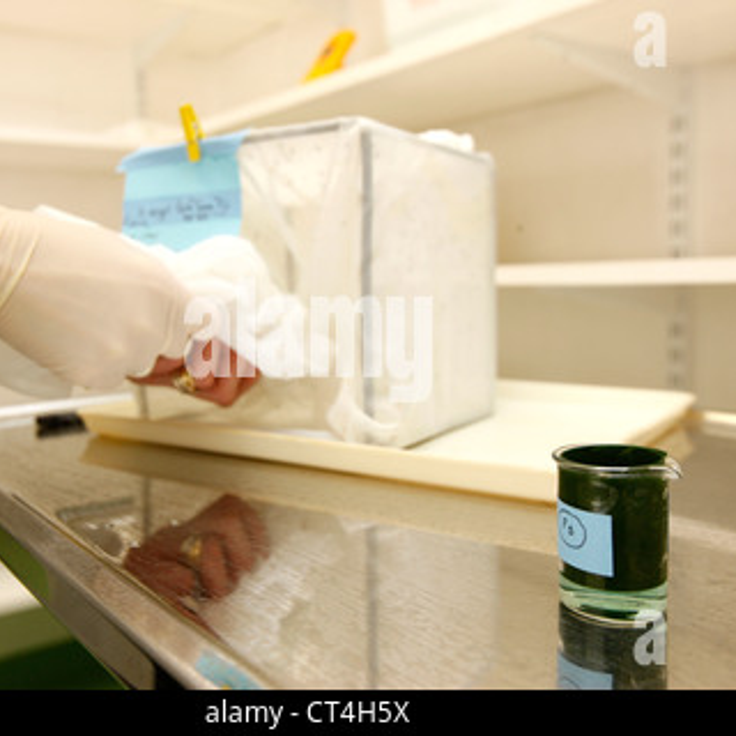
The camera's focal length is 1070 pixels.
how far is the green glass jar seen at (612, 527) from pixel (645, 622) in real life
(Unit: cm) around 4.4 centimetres
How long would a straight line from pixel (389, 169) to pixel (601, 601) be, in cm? around 30.7 centimetres
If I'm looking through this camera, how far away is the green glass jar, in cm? around 43.7 centimetres
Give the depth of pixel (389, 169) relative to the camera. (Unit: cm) around 65.0 centimetres
